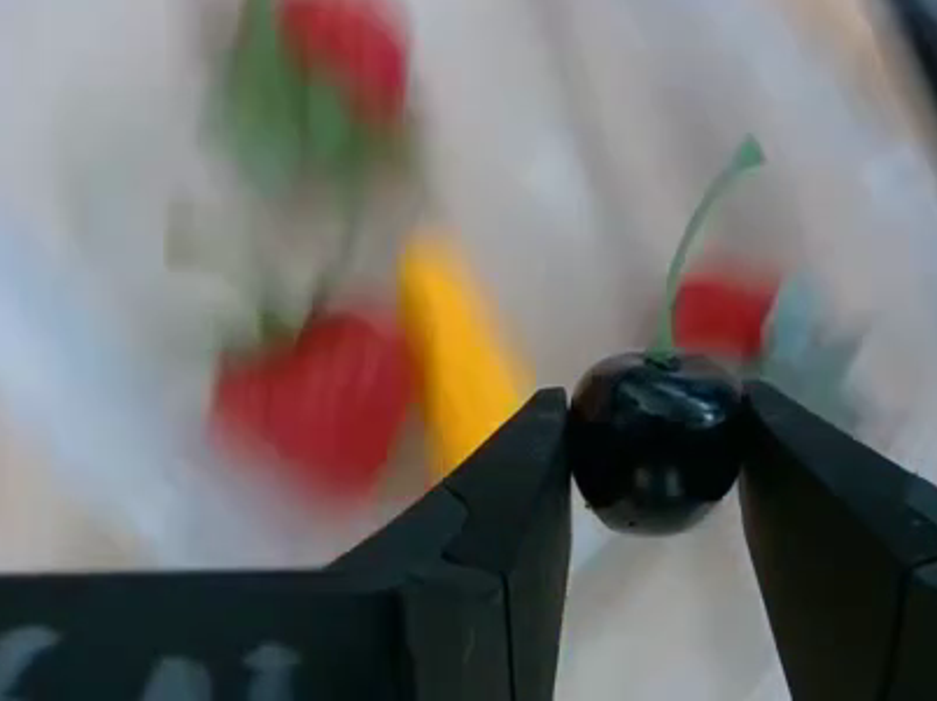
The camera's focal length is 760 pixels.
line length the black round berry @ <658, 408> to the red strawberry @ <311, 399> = 3.0 in
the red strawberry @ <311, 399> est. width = 1.1 in
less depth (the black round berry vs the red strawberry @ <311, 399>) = the black round berry
